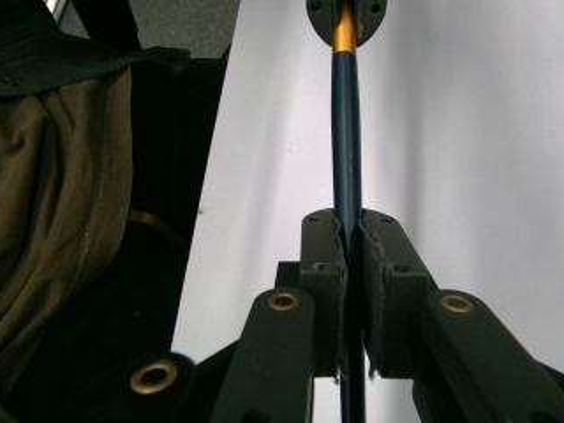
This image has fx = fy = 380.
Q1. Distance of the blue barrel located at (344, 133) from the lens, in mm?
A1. 95 mm.

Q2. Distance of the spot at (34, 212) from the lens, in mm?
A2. 275 mm.

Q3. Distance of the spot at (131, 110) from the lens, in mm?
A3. 330 mm.

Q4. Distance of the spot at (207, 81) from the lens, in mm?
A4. 371 mm.

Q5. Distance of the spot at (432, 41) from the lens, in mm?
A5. 224 mm.

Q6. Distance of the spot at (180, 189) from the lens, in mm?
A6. 332 mm.

